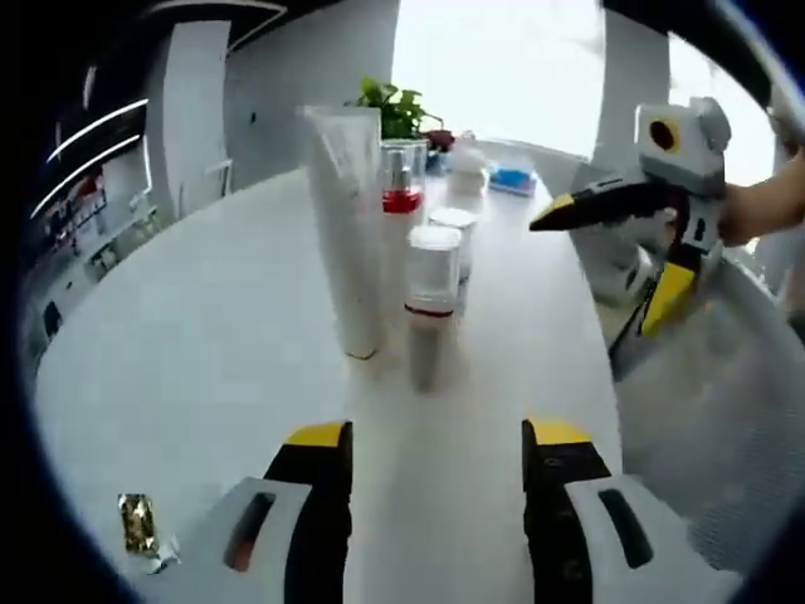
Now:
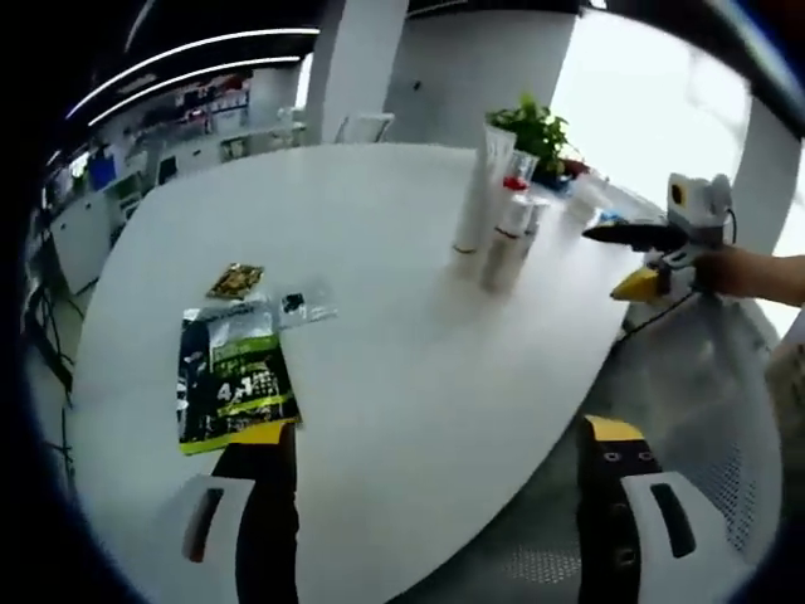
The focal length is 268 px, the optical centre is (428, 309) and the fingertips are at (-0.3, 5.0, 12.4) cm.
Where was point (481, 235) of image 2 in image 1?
[379, 317]
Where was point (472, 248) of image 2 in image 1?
[371, 346]
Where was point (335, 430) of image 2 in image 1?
out of view
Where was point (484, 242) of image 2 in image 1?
[389, 326]
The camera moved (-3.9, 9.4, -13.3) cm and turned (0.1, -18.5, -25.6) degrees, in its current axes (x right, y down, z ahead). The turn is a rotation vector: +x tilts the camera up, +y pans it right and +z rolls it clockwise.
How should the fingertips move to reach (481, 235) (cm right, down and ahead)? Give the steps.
Same point in image 1: (379, 317)
Lens distortion: small
With the camera's turn undone = (379, 317) rotated by (-0.1, 18.5, 25.6) degrees = (465, 315)
Disparity in y = 315 - 235 = 80 px
Pixels from centre = 315 - 309 = 6 px
Depth = (focal length × move down - pixels from centre × move ahead) / disparity = (268 × 9.4 - 6 × (-13.3)) / 80 = (2519.2 - (-79.8)) / 80 = 2599 / 80 = 32.5 cm
Right of the camera ≈ 6.6 cm
Down from the camera ≈ -9.3 cm
From the fingertips = (right, down, depth) - fingertips = (6.6, -9.3, 32.5) - (-0.3, 5.0, 12.4) = (6.9, -14.3, 20.1) cm
Between the fingers? no
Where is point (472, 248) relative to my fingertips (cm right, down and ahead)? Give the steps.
Same point in image 1: (371, 346)
Lens distortion: small
With the camera's turn undone = (371, 346) rotated by (-0.1, 18.5, 25.6) degrees = (445, 337)
Disparity in y = 337 - 248 = 89 px
Pixels from centre = 337 - 309 = 28 px
Depth = (focal length × move down - pixels from centre × move ahead) / disparity = (268 × 9.4 - 28 × (-13.3)) / 89 = (2519.2 - (-372.4)) / 89 = 2891.6 / 89 = 32.5 cm
Right of the camera ≈ 5.5 cm
Down from the camera ≈ -7.6 cm
From the fingertips = (right, down, depth) - fingertips = (5.5, -7.6, 32.5) - (-0.3, 5.0, 12.4) = (5.8, -12.6, 20.1) cm
Between the fingers? no
